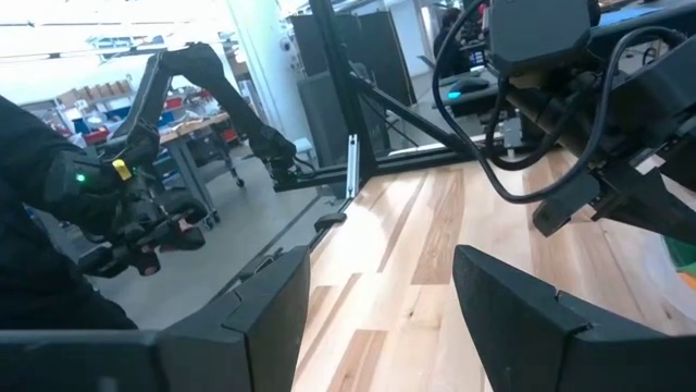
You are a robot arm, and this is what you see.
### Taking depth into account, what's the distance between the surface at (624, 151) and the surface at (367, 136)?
around 58.5 cm

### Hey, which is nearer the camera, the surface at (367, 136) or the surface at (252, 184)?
the surface at (367, 136)

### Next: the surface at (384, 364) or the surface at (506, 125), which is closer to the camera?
the surface at (384, 364)

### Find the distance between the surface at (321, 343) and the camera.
around 37.5 cm

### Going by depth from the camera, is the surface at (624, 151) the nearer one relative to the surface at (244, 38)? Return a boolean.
true

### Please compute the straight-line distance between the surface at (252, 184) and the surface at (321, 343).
around 448.2 cm

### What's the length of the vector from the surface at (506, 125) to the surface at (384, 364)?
around 67.7 cm

